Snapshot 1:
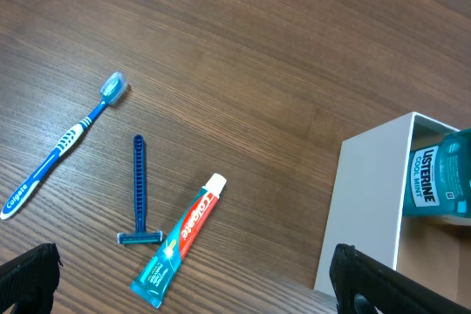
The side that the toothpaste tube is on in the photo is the left.
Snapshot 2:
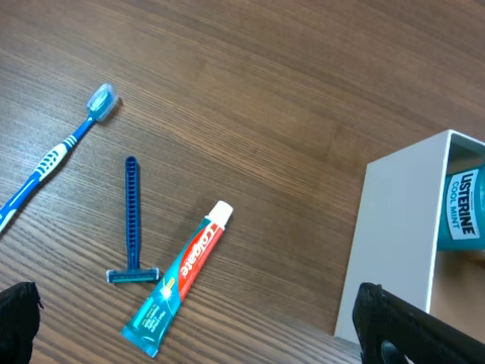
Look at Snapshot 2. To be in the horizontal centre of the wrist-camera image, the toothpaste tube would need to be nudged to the right.
